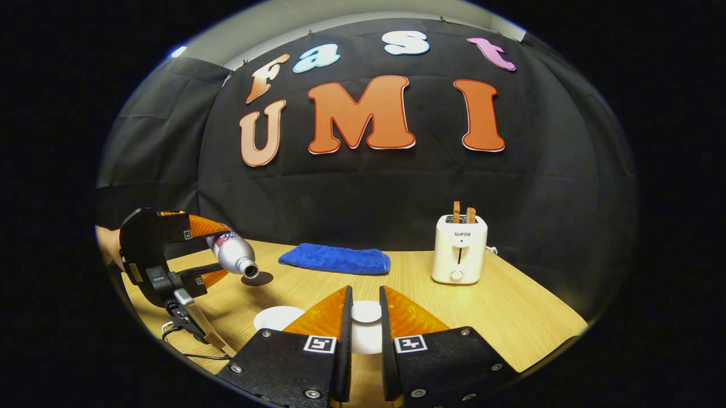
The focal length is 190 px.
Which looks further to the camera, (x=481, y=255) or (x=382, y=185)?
(x=382, y=185)

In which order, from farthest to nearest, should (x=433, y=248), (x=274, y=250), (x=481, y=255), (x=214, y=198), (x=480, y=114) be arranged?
(x=214, y=198) > (x=274, y=250) > (x=433, y=248) > (x=480, y=114) > (x=481, y=255)

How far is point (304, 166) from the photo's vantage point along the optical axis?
2.026 ft

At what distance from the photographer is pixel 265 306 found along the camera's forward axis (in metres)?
0.279

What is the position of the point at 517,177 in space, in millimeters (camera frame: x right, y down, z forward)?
(473, -98, 409)

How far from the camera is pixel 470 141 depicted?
1.440 feet

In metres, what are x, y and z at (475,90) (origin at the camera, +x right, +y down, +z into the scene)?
(0.354, -0.411, 0.392)

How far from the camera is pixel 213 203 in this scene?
0.770 meters

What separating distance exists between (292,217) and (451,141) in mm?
618

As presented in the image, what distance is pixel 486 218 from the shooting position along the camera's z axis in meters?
0.474

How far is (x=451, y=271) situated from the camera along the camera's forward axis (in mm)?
333

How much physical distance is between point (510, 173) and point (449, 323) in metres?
0.493

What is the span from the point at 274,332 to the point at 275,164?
2.301ft

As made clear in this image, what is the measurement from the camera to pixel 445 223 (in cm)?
36.8

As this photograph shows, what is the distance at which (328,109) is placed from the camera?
56.4 cm

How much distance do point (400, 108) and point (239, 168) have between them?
0.734 metres

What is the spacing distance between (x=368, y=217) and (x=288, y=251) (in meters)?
0.332

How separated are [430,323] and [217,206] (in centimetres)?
107.2

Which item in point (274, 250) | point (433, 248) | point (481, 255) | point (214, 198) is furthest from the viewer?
point (214, 198)

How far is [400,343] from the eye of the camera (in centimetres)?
6.1

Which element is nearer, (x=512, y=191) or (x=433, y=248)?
(x=512, y=191)

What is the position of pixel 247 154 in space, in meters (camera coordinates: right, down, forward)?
(-0.520, -0.260, 0.687)

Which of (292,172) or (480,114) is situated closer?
(480,114)
